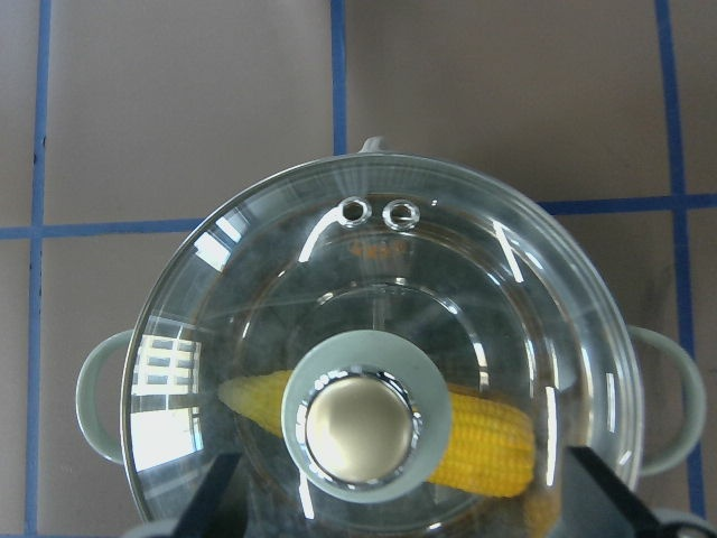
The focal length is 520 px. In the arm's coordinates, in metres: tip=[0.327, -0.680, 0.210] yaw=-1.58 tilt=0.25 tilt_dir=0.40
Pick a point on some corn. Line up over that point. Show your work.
Corn: pixel (489, 456)
Spot straight below the gripper: (401, 453)
Gap right in the image ≈ 0.038 m
Gap up in the image ≈ -0.019 m
Image right, in the arm's axes = (cos(yaw), sin(yaw)) = (cos(-1.58), sin(-1.58)) = (-0.009, -1.000)
Image up, in the arm's axes = (-sin(yaw), cos(yaw)) = (1.000, -0.009)
Move = gap right * image right + gap up * image up = 0.038 * (-0.009, -1.000) + (-0.019) * (1.000, -0.009) = (-0.019, -0.038) m
Target = tip + move = (0.327, -0.680) + (-0.019, -0.038) = (0.308, -0.718) m
Distance to move = sqrt((-0.019)^2 + (-0.038)^2) = 0.042 m
Lined up before moving (within 0.02 m)? 0.042 >= 0.02, so no
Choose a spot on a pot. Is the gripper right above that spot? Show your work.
Pot: pixel (354, 386)
Spot straight below the gripper: (401, 453)
Gap right in the image ≈ -0.015 m
Gap up in the image ≈ 0.021 m
Image right, in the arm's axes = (cos(yaw), sin(yaw)) = (cos(-1.58), sin(-1.58)) = (-0.009, -1.000)
Image up, in the arm's axes = (-sin(yaw), cos(yaw)) = (1.000, -0.009)
Move = gap right * image right + gap up * image up = -0.015 * (-0.009, -1.000) + 0.021 * (1.000, -0.009) = (0.021, 0.015) m
Target = tip + move = (0.327, -0.680) + (0.021, 0.015) = (0.348, -0.665) m
Distance to move = sqrt(0.021^2 + 0.015^2) = 0.026 m
Lined up (within 0.02 m)? 0.026 >= 0.02, so no
